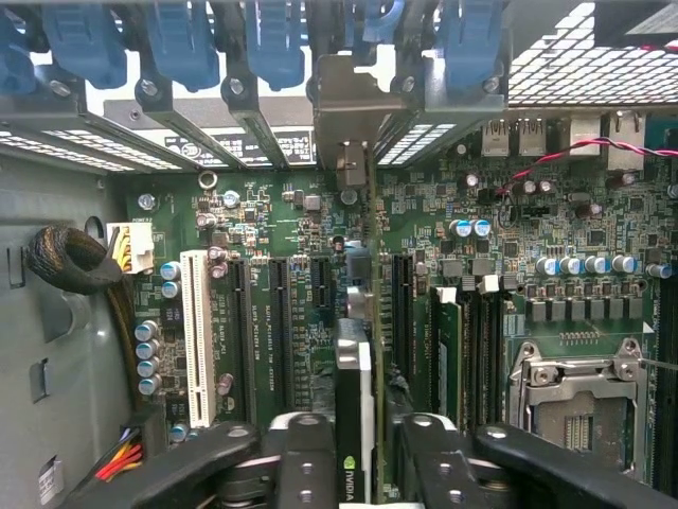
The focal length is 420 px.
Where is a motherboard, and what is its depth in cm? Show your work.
Position in the image: (519, 299)
Edge pixels: (136, 275), (658, 318)
Span in pixels = sqrt((658 - 136)**2 + (318 - 275)**2) = 524 px
Physical span ~ 27.3 cm
Distance from the camera = focal length * physical span / span in pixels = 420 * 27.3 / 524 = 21.9 cm
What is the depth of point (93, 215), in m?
0.189
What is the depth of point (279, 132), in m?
0.209
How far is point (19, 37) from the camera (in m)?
0.089
